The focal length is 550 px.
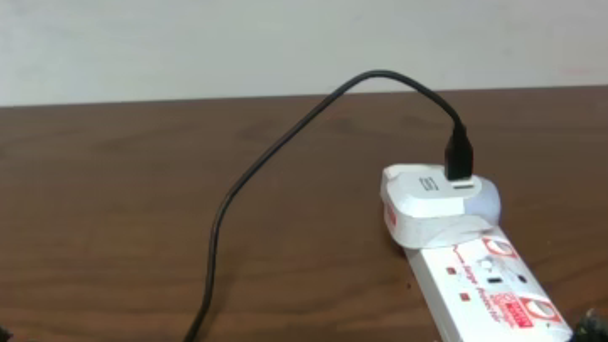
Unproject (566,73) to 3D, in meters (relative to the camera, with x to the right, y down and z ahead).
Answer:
(0.304, -0.113, 0.649)

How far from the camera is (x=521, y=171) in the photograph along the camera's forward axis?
480mm

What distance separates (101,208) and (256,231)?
131 mm

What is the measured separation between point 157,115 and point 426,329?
14.85 inches

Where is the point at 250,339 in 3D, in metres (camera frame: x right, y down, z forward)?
(-0.032, 0.098, 0.316)

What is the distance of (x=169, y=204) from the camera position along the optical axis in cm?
43.7

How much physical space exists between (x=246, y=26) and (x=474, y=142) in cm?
26.1

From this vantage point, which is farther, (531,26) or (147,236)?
(531,26)

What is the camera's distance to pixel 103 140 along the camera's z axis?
1.756 feet

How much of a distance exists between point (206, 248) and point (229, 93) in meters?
0.268

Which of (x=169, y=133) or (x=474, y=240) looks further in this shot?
(x=169, y=133)

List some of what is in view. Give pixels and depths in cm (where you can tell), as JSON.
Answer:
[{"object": "table", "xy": [250, 265], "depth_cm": 37.3}, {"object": "socket", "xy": [496, 324], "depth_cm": 29.1}, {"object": "cable", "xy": [216, 229]}]

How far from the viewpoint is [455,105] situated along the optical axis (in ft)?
1.986

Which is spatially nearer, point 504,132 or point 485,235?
point 485,235

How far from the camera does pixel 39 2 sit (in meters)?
0.541

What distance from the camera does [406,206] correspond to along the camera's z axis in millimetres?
343

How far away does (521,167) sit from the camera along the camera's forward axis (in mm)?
485

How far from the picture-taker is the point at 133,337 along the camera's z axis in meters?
0.317
